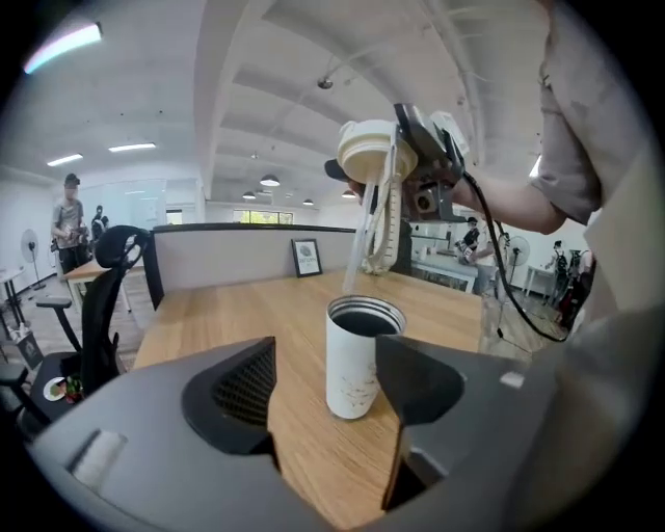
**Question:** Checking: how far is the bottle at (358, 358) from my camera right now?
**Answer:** 13.9 cm

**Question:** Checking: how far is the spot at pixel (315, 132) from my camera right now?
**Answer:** 364.6 cm

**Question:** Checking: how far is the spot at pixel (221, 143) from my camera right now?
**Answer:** 349.1 cm

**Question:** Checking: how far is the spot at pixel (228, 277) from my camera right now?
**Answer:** 63.2 cm

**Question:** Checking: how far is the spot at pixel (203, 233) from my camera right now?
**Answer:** 53.3 cm

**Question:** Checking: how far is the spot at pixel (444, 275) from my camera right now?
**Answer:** 139.2 cm

